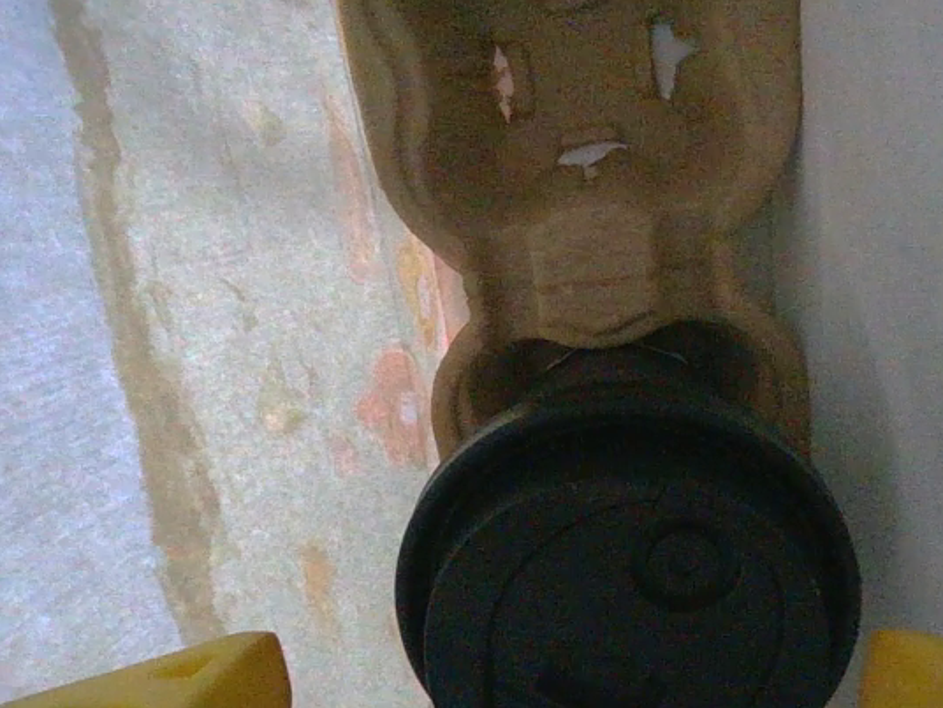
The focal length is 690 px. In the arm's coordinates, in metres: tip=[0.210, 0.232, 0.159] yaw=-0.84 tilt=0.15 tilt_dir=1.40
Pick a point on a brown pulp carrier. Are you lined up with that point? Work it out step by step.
Brown pulp carrier: at (579, 194)
Where the gripper would land: (586, 571)
Error right in the picture ≈ -0.008 m
Error up in the picture ≈ 0.057 m
Picture right, in the arm's axes = (cos(yaw), sin(yaw)) = (cos(-0.84), sin(-0.84)) = (0.667, -0.745)
Picture up, in the arm's axes = (-sin(yaw), cos(yaw)) = (0.745, 0.667)
Move = error right × picture right + error up × picture up = -0.008 × (0.667, -0.745) + 0.057 × (0.745, 0.667) = (0.037, 0.044) m
Goal = tip + move = (0.210, 0.232) + (0.037, 0.044) = (0.247, 0.276) m
Distance to move = √(0.037² + 0.044²) = 0.057 m
Lined up (within 0.02 m)? 0.057 ≥ 0.02, so no
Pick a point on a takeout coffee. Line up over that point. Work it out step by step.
Takeout coffee: at (632, 617)
Where the gripper would land: (586, 571)
Error right in the picture ≈ 0.008 m
Error up in the picture ≈ -0.009 m
Picture right, in the arm's axes = (cos(yaw), sin(yaw)) = (cos(-0.84), sin(-0.84)) = (0.667, -0.745)
Picture up, in the arm's axes = (-sin(yaw), cos(yaw)) = (0.745, 0.667)
Move = error right × picture right + error up × picture up = 0.008 × (0.667, -0.745) + (-0.009) × (0.745, 0.667) = (-0.001, -0.012) m
Goal = tip + move = (0.210, 0.232) + (-0.001, -0.012) = (0.209, 0.220) m
Distance to move = √((-0.001)² + (-0.012)²) = 0.012 m
Lined up already (within 0.02 m)? 0.012 < 0.02, so yes
